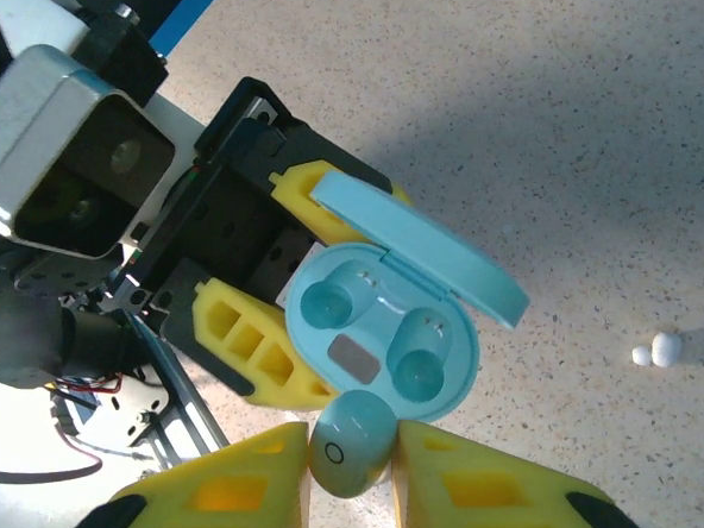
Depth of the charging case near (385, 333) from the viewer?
About 130 mm
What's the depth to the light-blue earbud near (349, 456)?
About 83 mm
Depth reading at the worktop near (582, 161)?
About 337 mm
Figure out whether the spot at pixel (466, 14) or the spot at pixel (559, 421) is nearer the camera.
The spot at pixel (559, 421)
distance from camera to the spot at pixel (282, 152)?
About 154 mm
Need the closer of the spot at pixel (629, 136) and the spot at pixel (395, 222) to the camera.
The spot at pixel (395, 222)
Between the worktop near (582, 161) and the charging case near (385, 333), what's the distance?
About 275 mm
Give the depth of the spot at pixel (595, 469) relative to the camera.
About 283 mm
